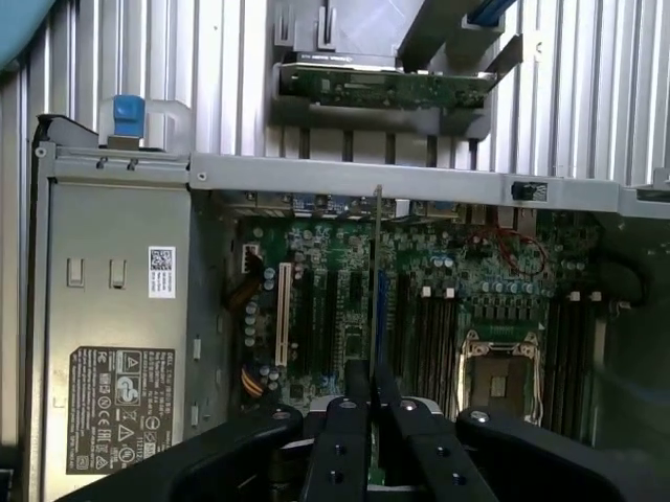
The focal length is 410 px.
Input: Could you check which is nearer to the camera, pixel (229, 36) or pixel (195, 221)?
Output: Pixel (195, 221).
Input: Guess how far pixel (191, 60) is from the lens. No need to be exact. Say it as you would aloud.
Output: Thirty-six centimetres.
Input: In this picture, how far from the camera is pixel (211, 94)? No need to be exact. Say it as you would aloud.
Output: Thirty-six centimetres.
